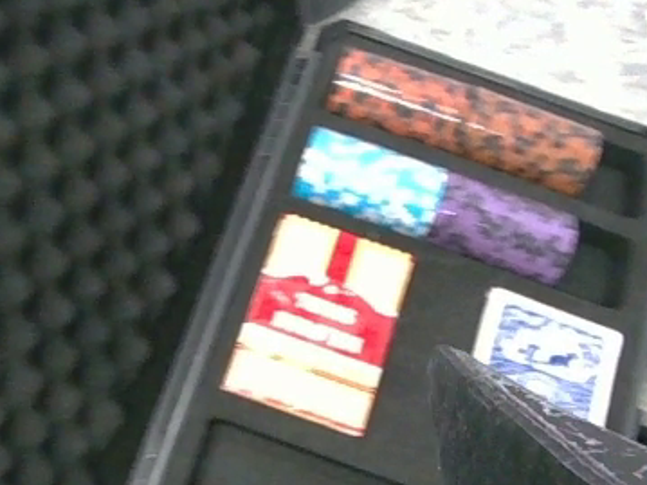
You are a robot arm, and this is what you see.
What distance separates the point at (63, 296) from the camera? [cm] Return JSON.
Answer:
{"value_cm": 32}
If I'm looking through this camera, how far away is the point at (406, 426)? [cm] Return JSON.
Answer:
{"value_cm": 36}
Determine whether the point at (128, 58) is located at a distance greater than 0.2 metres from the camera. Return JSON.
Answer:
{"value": true}
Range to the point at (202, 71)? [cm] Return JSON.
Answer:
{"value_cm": 38}
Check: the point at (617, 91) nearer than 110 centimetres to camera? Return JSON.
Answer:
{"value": true}
